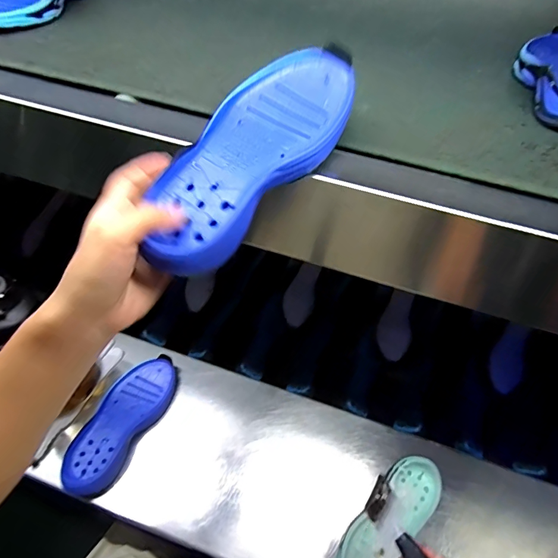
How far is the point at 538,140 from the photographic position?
0.369m

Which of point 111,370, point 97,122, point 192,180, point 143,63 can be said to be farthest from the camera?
point 111,370

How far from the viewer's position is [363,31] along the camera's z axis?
0.538 meters

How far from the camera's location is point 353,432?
0.595 m

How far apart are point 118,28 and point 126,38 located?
33mm

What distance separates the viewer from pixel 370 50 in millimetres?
503

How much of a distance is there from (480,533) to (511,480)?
3.45 inches

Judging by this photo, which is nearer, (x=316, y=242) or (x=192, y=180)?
(x=192, y=180)

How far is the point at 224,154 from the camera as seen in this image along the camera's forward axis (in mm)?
305

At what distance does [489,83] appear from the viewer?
0.449 meters

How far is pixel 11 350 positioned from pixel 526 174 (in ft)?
1.336

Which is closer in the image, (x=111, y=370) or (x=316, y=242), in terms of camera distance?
(x=111, y=370)

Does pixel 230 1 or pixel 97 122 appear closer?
pixel 97 122

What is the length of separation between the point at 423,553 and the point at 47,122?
4.974ft

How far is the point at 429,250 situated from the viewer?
2.256 ft

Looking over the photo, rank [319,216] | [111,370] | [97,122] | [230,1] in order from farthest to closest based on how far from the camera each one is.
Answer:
1. [319,216]
2. [111,370]
3. [230,1]
4. [97,122]

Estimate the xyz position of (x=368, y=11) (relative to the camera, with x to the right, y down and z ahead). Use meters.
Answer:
(0.130, -0.387, 0.589)

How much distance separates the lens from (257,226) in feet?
2.758

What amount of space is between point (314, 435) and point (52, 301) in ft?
1.480

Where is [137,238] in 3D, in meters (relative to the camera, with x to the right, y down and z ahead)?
(-0.088, -0.025, 0.253)

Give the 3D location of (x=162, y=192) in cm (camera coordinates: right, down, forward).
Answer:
(-8.3, -6.2, 29.1)

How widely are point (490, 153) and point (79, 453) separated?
0.603m

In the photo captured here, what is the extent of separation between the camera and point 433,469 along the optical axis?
0.542m
